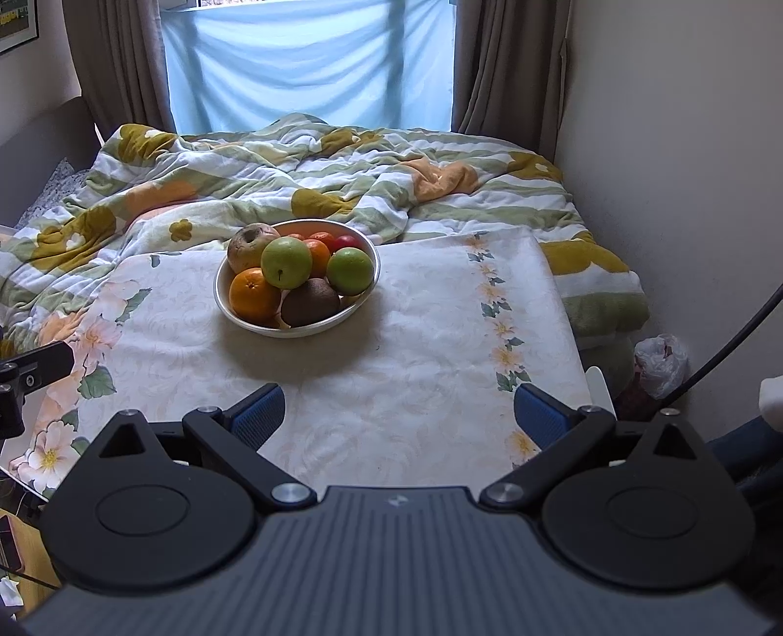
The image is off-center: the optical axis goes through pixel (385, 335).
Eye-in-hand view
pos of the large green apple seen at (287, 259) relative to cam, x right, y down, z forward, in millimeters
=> [-107, -41, 347]
